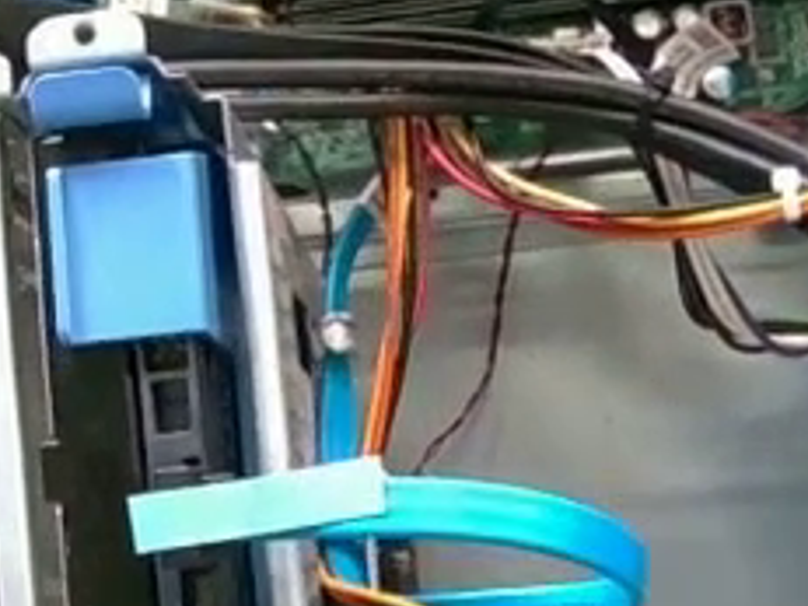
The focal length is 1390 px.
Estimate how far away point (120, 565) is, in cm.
19.9
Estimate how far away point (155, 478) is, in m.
0.200
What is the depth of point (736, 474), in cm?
34.2
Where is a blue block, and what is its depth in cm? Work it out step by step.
Pixel: (131, 222)
Edges: (131, 157), (139, 339)
Size in pixels = √((139 - 131)² + (339 - 157)²) = 182 px
Real size ≈ 2.7 cm
Depth = focal length · real size / size in pixels = 1390 · 2.7 / 182 = 20.6 cm
